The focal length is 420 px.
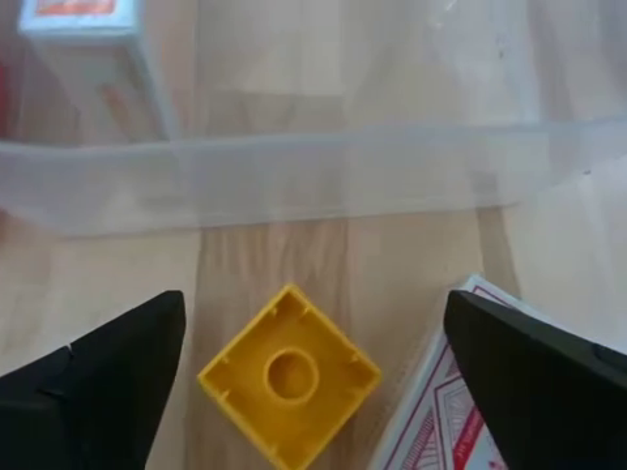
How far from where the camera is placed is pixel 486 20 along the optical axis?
0.558 feet

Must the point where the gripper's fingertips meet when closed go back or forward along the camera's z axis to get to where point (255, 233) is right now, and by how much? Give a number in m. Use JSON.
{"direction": "forward", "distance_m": 0.021}

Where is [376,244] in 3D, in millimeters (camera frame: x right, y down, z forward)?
(20, 3, 135)

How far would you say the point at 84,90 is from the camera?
0.075 metres

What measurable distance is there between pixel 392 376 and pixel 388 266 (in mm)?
32

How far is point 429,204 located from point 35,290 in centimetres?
12.2

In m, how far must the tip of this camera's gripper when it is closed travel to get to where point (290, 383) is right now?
0.020

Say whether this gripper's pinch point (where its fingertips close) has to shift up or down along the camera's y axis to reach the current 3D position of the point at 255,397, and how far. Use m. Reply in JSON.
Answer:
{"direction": "down", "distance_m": 0.021}

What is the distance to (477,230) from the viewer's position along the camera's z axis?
141 mm

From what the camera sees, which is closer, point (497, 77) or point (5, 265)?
point (5, 265)

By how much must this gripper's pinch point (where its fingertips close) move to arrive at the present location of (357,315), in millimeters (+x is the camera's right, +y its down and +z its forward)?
(11, 4, 17)

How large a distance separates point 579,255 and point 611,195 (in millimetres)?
27

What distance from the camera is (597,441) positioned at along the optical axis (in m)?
0.066

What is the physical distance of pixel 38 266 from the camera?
118 millimetres

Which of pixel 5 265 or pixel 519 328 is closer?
pixel 519 328

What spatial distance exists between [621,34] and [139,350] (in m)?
0.210

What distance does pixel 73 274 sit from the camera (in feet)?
0.391

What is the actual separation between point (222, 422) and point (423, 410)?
53 mm

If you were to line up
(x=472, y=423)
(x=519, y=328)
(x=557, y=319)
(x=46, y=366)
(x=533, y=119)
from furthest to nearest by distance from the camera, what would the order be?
(x=533, y=119), (x=557, y=319), (x=472, y=423), (x=519, y=328), (x=46, y=366)

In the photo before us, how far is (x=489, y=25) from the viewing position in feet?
0.556

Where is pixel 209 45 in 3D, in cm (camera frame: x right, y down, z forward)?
(-3.8, -6.8, 15.0)

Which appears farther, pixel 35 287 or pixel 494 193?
pixel 494 193

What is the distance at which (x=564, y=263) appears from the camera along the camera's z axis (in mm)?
142

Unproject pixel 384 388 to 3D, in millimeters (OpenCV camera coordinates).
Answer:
(20, 44, 121)

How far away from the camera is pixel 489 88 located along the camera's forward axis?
16.0 cm

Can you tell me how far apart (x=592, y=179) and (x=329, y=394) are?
0.119 m

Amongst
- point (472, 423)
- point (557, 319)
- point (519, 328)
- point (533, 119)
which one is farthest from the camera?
point (533, 119)
